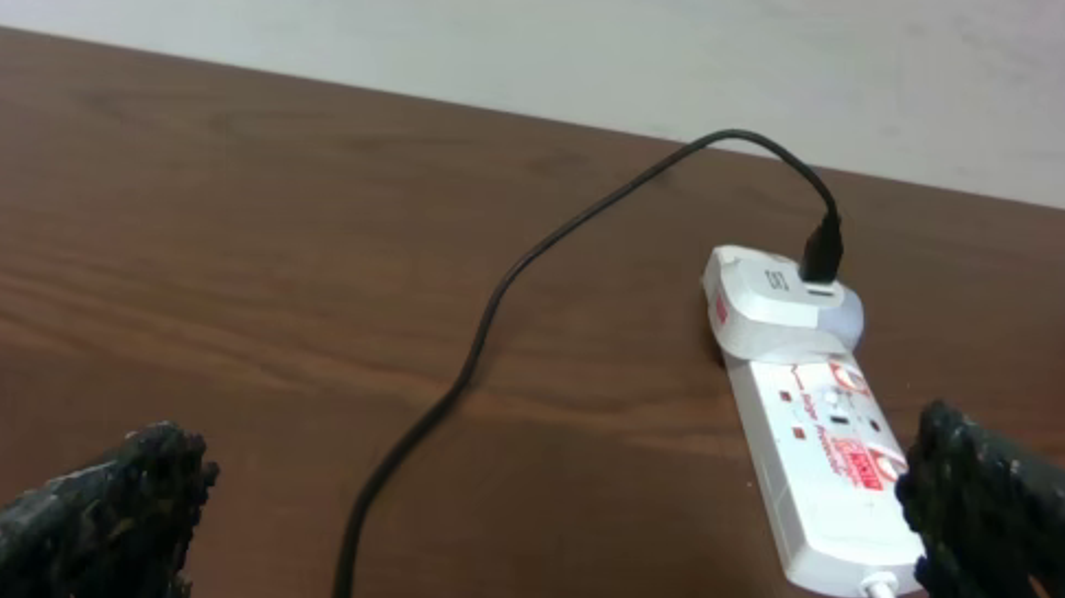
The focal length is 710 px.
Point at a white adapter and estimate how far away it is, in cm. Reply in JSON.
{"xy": [787, 323], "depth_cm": 33.6}
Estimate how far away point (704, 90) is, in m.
0.604
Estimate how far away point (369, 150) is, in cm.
51.9
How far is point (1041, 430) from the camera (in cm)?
37.2
